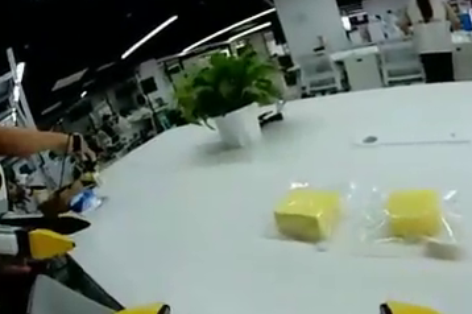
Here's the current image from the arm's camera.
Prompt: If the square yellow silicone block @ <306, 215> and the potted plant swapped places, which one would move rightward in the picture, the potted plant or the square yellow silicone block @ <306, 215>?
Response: The potted plant

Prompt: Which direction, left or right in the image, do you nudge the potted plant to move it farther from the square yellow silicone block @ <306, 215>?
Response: Left

